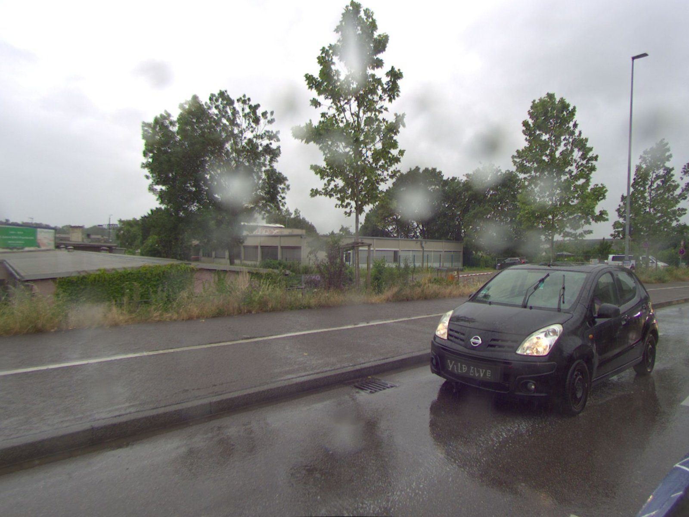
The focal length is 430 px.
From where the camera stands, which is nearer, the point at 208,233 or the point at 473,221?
the point at 208,233

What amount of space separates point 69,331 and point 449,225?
67583mm

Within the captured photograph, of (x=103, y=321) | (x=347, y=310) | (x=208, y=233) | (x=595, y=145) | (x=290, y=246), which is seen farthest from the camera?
(x=290, y=246)

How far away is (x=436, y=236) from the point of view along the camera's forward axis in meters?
73.5

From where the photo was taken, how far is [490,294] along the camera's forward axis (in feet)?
18.5

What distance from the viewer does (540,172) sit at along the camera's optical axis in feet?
64.1

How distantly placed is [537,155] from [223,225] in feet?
72.1

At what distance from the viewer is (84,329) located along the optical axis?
6806 mm

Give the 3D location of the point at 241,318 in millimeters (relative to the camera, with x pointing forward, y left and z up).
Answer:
(8406, 2014, -1122)

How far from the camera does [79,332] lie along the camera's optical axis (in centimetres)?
654

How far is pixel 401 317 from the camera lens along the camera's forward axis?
905 centimetres

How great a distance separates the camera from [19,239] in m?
45.8

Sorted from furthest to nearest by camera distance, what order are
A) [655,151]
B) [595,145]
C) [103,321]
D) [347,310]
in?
1. [655,151]
2. [595,145]
3. [347,310]
4. [103,321]

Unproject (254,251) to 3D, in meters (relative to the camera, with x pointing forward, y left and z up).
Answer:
(55.56, 11.67, 0.90)

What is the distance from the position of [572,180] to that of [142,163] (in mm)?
29207

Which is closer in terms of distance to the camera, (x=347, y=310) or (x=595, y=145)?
(x=347, y=310)

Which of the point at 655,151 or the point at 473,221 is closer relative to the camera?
the point at 655,151

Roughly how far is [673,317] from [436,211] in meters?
62.4

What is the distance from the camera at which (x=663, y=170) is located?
87.2 feet

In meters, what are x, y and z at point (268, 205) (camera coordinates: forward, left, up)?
(41.77, 7.47, 4.98)

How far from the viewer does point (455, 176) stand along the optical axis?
75.7m

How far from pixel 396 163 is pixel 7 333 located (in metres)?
9.78

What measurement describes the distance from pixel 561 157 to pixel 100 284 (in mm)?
21121
